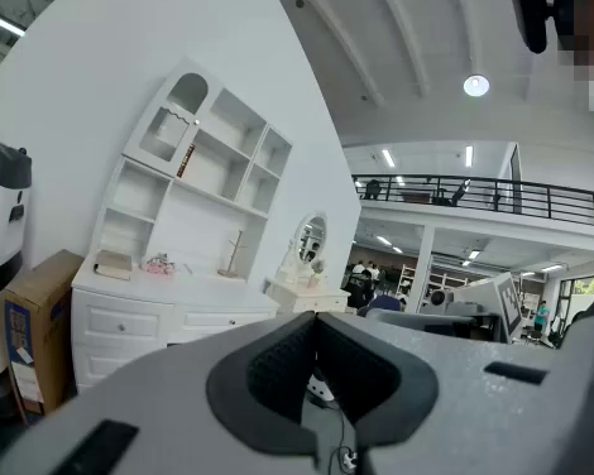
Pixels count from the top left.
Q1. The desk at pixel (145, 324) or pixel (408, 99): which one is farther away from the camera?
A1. Pixel (408, 99) is farther.

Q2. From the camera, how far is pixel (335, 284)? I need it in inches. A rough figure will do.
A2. Roughly 109 in.

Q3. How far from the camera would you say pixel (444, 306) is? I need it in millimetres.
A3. About 174 mm.

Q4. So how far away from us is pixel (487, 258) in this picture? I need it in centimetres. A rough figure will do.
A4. Maybe 414 cm.

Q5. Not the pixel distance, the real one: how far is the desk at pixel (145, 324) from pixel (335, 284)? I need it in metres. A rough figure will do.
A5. I get 2.48 m.

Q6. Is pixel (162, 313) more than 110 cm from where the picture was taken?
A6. nope

